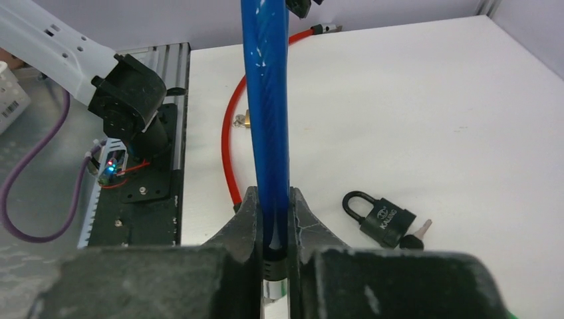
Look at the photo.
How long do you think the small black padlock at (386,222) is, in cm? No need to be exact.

close to 9 centimeters

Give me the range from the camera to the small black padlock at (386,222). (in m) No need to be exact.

I'd say 0.35 meters.

